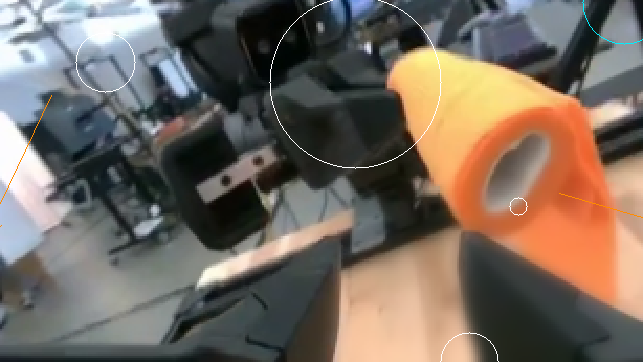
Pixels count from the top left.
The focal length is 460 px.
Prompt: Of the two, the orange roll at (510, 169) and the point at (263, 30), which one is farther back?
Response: Farther: the point at (263, 30)

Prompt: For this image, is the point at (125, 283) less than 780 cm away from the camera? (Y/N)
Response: Y

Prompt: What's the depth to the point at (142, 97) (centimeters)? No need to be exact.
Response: Somewhere near 501 cm.

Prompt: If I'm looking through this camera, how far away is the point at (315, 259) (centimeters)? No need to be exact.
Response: I'd estimate 9 cm.

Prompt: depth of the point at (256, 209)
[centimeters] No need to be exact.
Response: Roughly 26 cm.

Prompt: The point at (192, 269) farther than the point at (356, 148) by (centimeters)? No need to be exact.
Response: Roughly 314 cm.

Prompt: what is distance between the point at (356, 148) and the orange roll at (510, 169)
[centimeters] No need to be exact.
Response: Looks like 11 cm.

